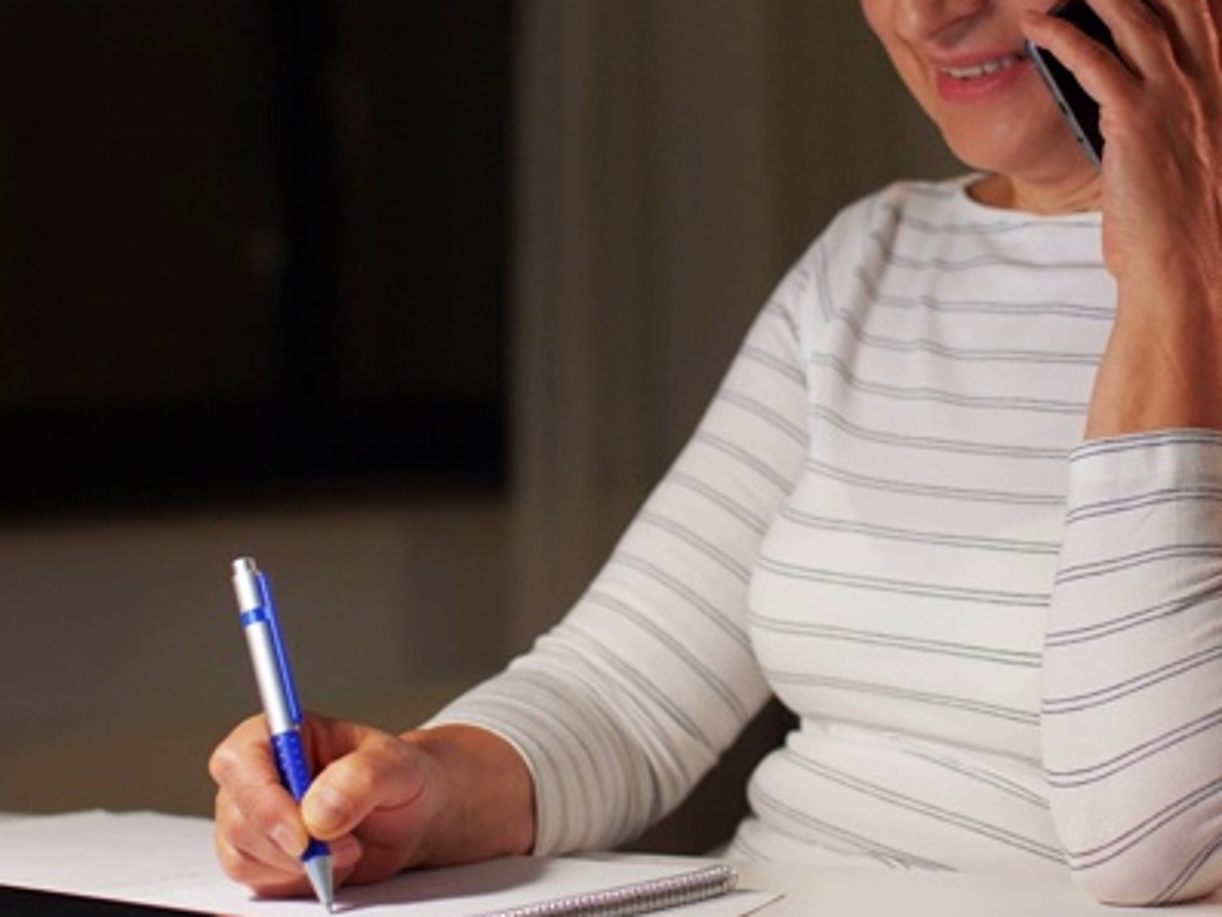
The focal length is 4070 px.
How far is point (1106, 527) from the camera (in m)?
1.644
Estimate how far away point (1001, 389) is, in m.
1.917
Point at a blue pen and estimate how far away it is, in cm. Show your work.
Pixel: (278, 703)
Edge pixels: (244, 558), (330, 909)
Size in pixels = √((330 − 244)² + (909 − 558)²) = 361 px
Physical size ≈ 14.3 cm
Distance = focal length × physical size / size in pixels = 4070 × 14.3 / 361 = 161.2 cm
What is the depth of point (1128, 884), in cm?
159.4
